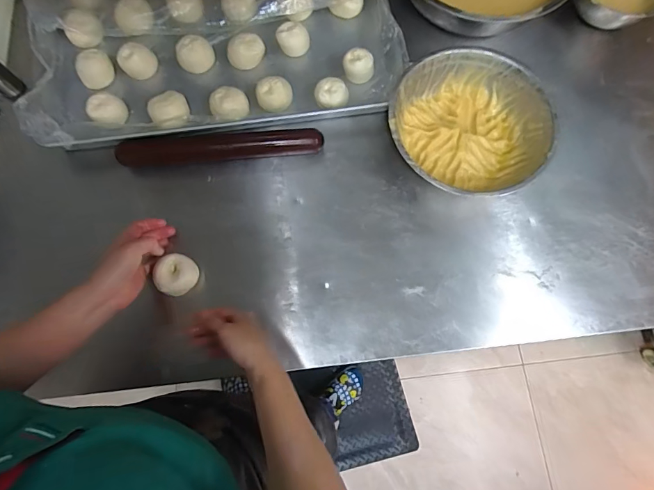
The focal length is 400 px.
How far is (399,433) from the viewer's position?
4.318ft

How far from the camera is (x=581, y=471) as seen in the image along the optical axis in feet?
4.28

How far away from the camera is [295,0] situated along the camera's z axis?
0.70m

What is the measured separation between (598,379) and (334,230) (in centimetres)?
131.1

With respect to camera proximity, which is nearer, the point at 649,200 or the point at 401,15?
the point at 649,200

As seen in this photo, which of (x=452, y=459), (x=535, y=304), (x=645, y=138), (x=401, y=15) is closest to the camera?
(x=535, y=304)

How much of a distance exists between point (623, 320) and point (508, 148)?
1.033 ft

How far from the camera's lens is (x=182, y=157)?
0.65m

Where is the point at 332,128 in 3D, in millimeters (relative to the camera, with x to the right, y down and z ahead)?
(10, -200, 679)

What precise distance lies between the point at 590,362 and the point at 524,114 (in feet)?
3.83

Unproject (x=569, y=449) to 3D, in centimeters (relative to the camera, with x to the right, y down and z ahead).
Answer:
(81.7, 68.8, 133.1)

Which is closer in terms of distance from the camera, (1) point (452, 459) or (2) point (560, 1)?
(2) point (560, 1)

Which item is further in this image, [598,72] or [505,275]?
[598,72]

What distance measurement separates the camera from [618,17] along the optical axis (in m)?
0.69

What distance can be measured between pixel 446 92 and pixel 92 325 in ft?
2.09

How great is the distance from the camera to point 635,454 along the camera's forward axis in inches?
50.77

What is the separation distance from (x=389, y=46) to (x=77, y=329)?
623 millimetres

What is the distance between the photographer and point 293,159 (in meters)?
0.65

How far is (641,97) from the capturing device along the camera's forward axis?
2.306 ft

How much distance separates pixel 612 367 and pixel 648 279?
39.84 inches

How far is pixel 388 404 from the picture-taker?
135.4 centimetres

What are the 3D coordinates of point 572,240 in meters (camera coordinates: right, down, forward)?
(0.390, -0.007, 0.627)

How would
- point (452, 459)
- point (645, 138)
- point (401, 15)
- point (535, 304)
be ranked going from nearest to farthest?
point (535, 304)
point (645, 138)
point (401, 15)
point (452, 459)
